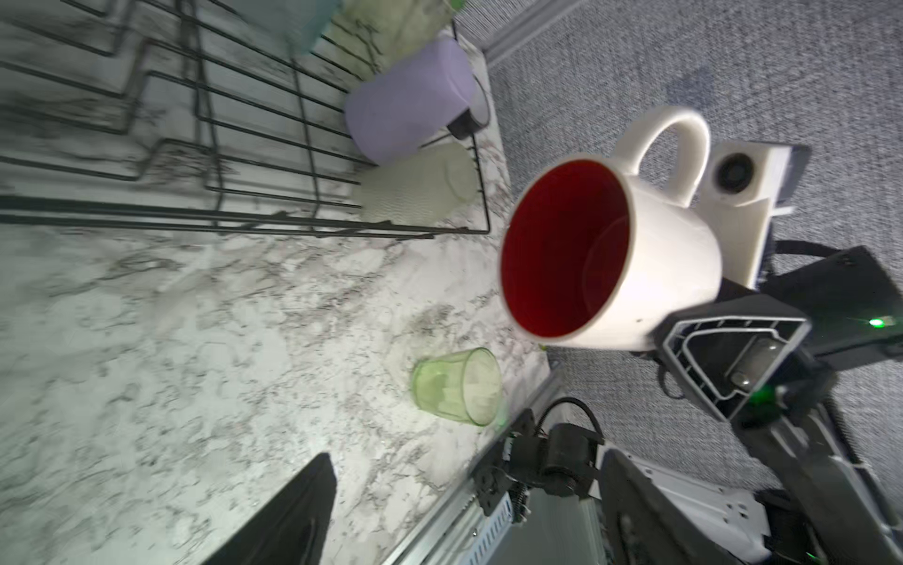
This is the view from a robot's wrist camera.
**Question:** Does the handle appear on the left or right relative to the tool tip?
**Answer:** Right.

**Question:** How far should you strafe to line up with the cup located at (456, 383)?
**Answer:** 5 mm to the left.

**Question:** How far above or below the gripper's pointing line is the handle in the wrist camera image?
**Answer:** 89 mm up.

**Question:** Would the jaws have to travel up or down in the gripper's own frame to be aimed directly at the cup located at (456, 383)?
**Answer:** Down.

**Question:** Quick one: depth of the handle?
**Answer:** 132 mm.

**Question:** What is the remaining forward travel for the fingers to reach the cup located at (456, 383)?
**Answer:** 195 mm.

